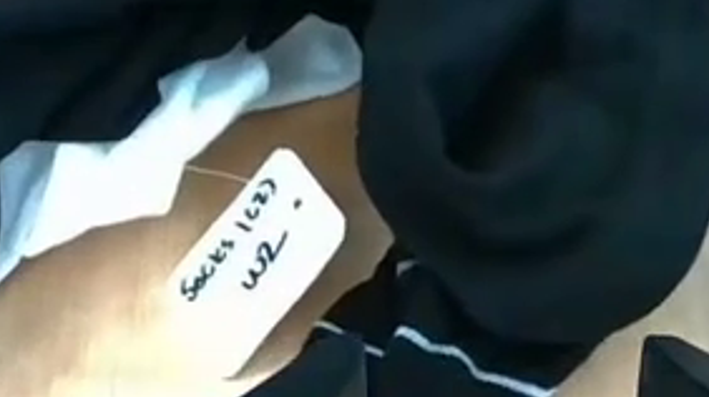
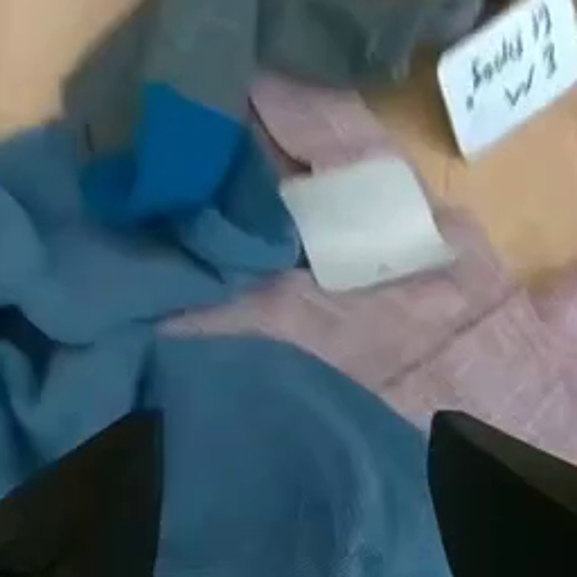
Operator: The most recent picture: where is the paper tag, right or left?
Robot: Right.
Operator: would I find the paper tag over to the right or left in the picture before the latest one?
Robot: Left.
